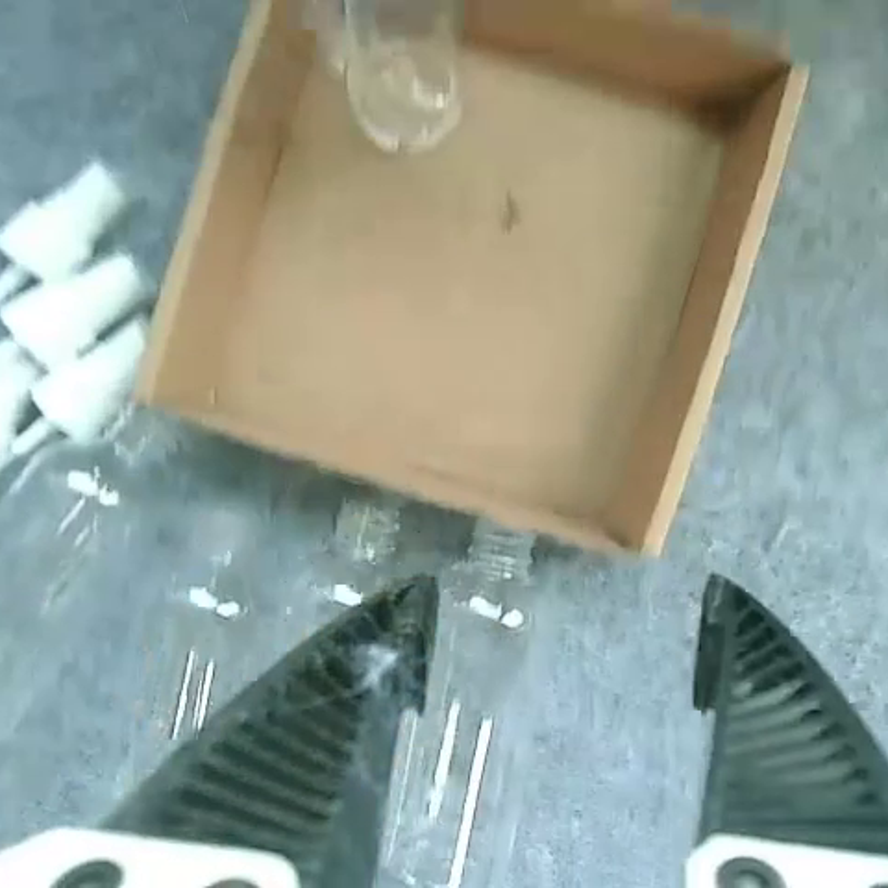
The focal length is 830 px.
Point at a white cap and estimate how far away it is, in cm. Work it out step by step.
Location: (56, 319)
Edges: (62, 279), (92, 341)
Size in pixels = √((92 − 62)² + (341 − 279)²) = 69 px
True size ≈ 2.0 cm
Distance = focal length × true size / size in pixels = 830 × 2.0 / 69 = 24.1 cm
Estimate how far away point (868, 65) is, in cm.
27.5
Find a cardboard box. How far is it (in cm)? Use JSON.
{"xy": [480, 324], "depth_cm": 27.2}
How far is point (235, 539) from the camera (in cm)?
27.3
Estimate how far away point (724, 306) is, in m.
0.23
